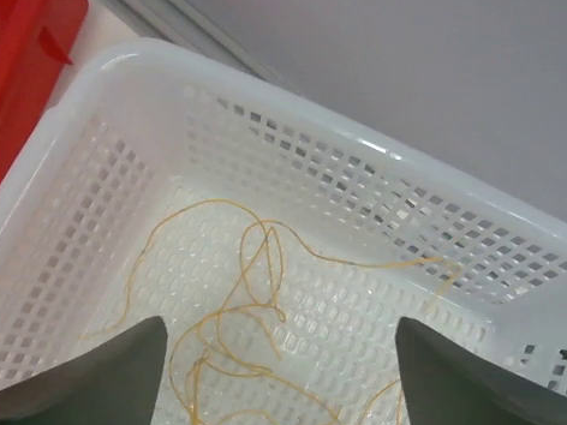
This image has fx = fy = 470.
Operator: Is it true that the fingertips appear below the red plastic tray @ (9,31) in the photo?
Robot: yes
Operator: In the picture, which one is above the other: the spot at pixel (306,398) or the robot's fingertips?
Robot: the robot's fingertips
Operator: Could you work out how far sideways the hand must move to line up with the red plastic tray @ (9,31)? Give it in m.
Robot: left: 0.169m
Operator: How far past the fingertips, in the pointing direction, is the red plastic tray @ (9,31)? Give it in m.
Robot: approximately 0.222m
